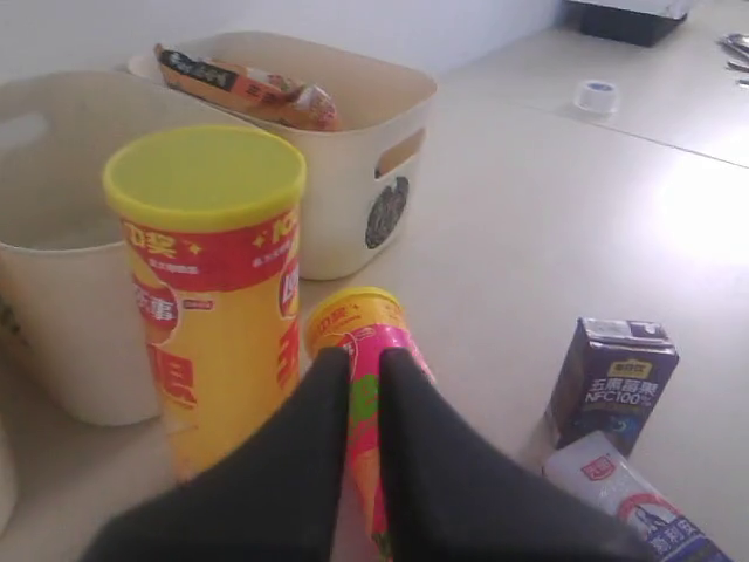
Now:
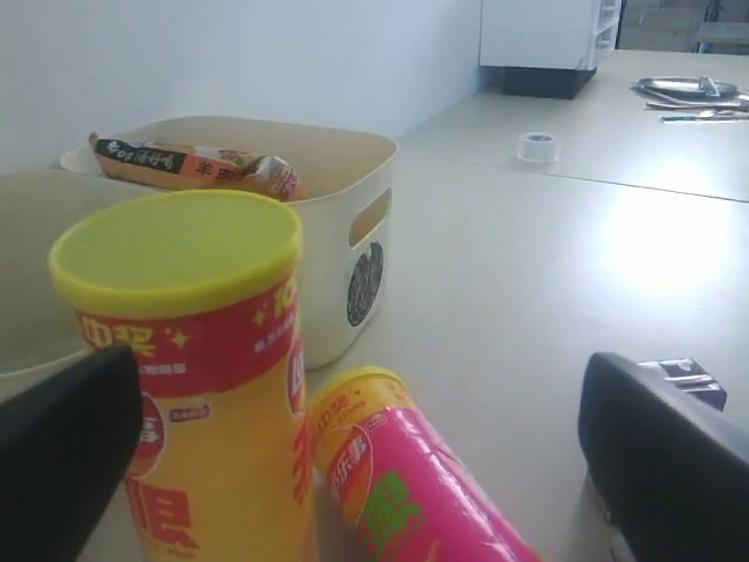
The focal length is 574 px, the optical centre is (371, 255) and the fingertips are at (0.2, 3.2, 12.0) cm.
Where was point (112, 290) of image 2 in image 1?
[148, 206]
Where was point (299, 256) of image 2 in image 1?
[301, 194]
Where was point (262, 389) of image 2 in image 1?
[257, 295]
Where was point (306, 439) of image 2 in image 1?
[293, 338]
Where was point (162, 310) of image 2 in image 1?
[182, 226]
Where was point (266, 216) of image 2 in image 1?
[278, 159]
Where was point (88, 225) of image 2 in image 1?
[138, 147]
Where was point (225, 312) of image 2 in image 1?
[231, 234]
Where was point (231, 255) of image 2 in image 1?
[243, 191]
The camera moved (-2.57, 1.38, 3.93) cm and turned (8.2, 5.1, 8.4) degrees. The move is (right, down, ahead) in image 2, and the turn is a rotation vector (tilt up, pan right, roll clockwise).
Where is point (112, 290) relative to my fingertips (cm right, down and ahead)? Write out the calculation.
In image 1: (148, 206)
Lens distortion: small
Without the rotation = (148, 206) rotated by (-8.2, -5.1, -8.4) degrees = (88, 326)
Parallax in y = 326 - 290 = 36 px
Pixels from centre = 326 - 255 = 71 px
Depth = (focal length · move down - pixels from centre · move ahead) / parallax = (574 · 1.38 - 71 · 3.93) / 36 = (792.12 - 279.03) / 36 = 513.09 / 36 = 14.3 cm
Right of the camera = (x - centre x) · depth / focal length = (112 - 371) · 14.3 / 574 = -6.5 cm
Down from the camera = (y - centre y) · depth / focal length = (290 - 255) · 14.3 / 574 = 0.9 cm
From the fingertips = (right, down, depth) - fingertips = (-6.5, 0.9, 14.3) - (0.2, 3.2, 12.0) = (-6.7, -2.3, 2.3) cm
Between the fingers? no
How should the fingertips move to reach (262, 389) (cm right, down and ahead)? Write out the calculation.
In image 1: (257, 295)
Lens distortion: small
Without the rotation = (257, 295) rotated by (-8.2, -5.1, -8.4) degrees = (213, 402)
Parallax in x = 213 - 262 = -49 px
Pixels from centre = 213 - 371 = -158 px
Depth = (focal length · move right - pixels from centre · move ahead) / parallax = (574 · (-2.57) - (-158) · 3.93) / (-49) = (-1475.18 - (-620.94)) / (-49) = -854.24 / (-49) = 17.4 cm
Right of the camera = (x - centre x) · depth / focal length = (262 - 371) · 17.4 / 574 = -3.3 cm
Down from the camera = (y - centre y) · depth / focal length = (389 - 255) · 17.4 / 574 = 4.1 cm
From the fingertips = (right, down, depth) - fingertips = (-3.3, 4.1, 17.4) - (0.2, 3.2, 12.0) = (-3.5, 0.9, 5.4) cm
Between the fingers? no
